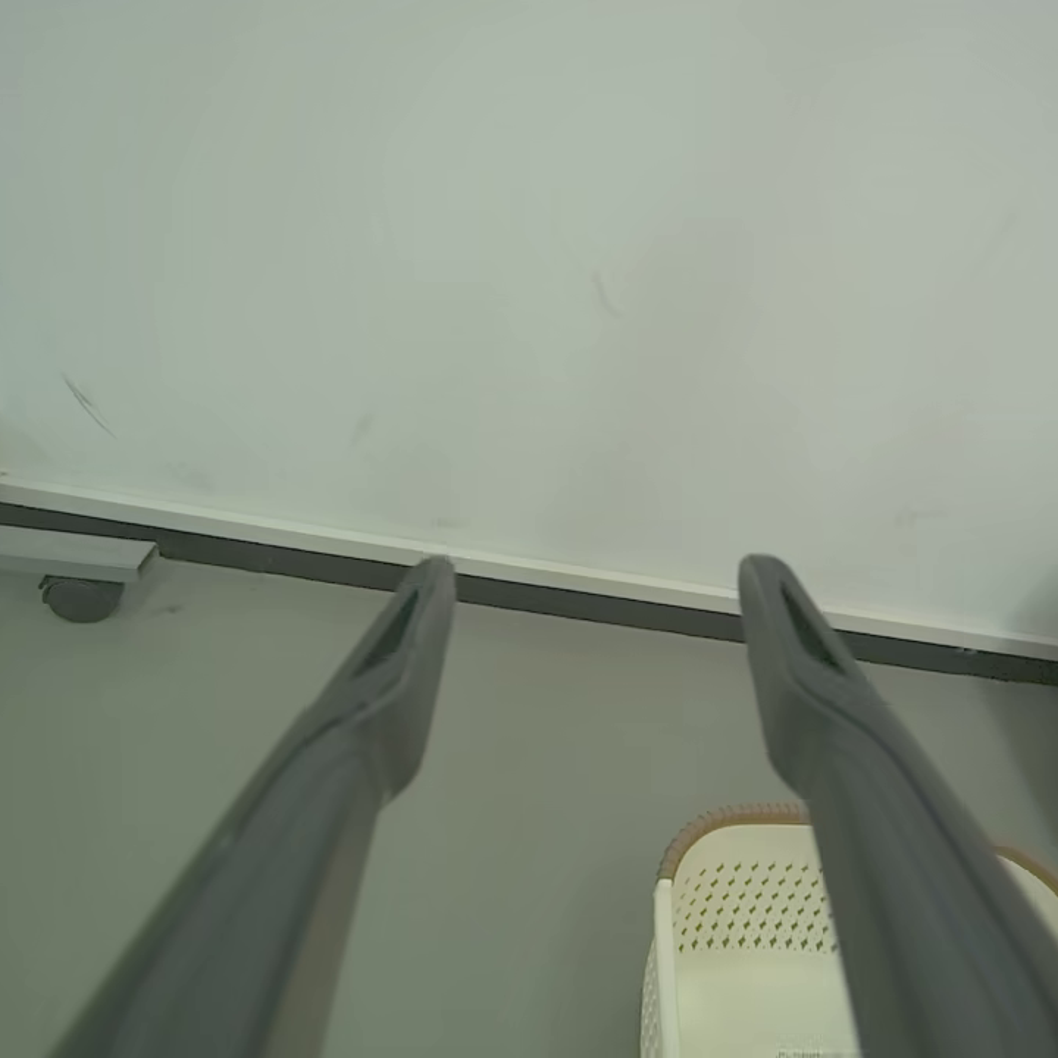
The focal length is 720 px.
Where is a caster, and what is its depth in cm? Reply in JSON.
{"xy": [81, 600], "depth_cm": 64.8}
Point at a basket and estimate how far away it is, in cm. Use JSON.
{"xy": [747, 989], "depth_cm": 52.0}
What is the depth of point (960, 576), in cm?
77.0
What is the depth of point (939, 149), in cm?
54.4
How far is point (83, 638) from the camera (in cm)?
64.8
